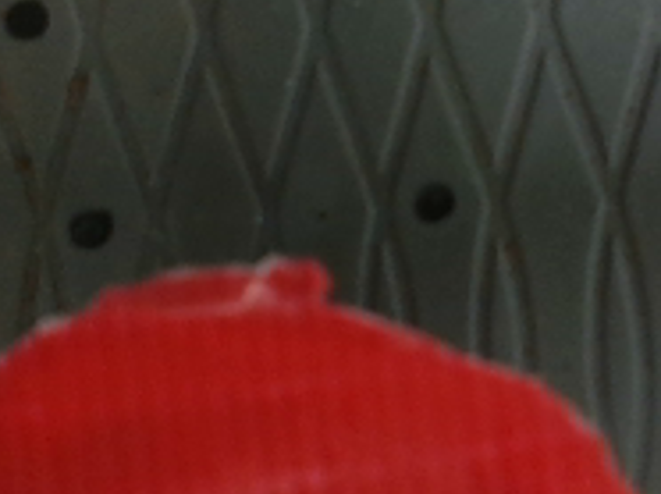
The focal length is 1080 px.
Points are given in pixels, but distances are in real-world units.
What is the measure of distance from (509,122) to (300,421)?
4.9 cm

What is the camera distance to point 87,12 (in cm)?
9.6

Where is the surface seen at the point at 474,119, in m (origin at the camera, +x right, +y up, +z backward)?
(0.012, 0.011, -0.093)

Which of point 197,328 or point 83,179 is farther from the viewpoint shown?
point 83,179

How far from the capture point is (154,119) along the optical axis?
0.096 m

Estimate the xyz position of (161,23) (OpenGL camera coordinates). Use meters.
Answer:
(-0.015, 0.020, -0.096)

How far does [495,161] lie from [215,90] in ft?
0.083

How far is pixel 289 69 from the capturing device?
0.310 feet

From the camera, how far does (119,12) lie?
0.096m

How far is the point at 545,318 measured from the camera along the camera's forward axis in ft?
0.306

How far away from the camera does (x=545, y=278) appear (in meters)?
0.093

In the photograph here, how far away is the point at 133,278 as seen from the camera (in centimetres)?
9.7

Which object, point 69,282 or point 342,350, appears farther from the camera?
point 69,282

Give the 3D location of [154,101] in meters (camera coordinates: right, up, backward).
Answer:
(-0.015, 0.013, -0.096)

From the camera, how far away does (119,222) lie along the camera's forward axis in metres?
0.097

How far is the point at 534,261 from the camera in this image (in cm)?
9.3

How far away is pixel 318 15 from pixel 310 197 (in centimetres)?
1.6

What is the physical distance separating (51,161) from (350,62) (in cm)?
2.7

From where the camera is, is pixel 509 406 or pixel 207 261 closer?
pixel 509 406
